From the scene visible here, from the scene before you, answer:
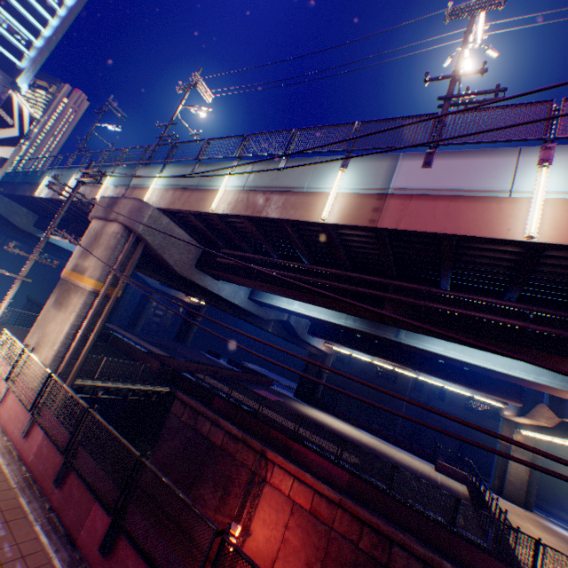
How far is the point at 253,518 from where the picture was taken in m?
14.4

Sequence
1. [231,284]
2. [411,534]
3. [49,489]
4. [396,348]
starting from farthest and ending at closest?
[396,348], [231,284], [411,534], [49,489]

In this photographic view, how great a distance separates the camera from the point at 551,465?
33156 millimetres

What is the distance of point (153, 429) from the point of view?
19.4 metres

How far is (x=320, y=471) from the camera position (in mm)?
14008

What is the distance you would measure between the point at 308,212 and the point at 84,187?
17.2 metres

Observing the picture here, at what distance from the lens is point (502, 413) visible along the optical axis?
2534 cm

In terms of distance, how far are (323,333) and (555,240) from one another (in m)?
23.6

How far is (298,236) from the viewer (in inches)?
439

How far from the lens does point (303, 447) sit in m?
14.8

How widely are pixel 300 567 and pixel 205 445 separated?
765 cm

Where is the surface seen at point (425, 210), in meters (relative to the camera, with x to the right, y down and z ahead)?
(3.75, -1.94, 7.52)

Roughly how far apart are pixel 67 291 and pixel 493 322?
1715cm

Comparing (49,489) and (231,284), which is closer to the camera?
(49,489)

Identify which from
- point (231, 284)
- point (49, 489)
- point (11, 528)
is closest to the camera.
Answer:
point (11, 528)

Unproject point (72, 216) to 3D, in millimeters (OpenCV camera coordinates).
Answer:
(-17922, -5674, 24047)

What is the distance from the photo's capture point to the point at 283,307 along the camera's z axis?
18859 mm

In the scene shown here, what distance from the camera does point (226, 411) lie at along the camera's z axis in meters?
17.5

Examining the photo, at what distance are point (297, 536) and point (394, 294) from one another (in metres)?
12.3

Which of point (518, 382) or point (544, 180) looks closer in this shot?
point (544, 180)

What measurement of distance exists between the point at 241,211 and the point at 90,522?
9460 millimetres

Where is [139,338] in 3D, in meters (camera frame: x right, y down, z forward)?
(-18.12, 6.86, 35.69)
